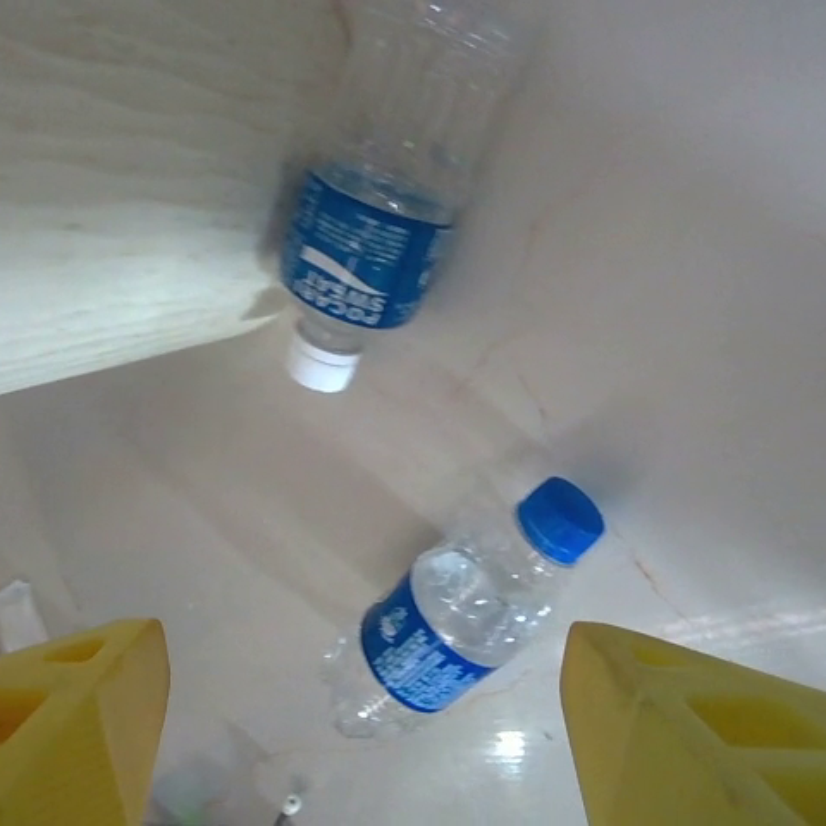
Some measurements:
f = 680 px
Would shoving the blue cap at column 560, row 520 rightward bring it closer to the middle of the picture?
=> no
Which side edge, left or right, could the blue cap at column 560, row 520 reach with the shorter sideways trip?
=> right
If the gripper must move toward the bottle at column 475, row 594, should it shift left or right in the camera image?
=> right
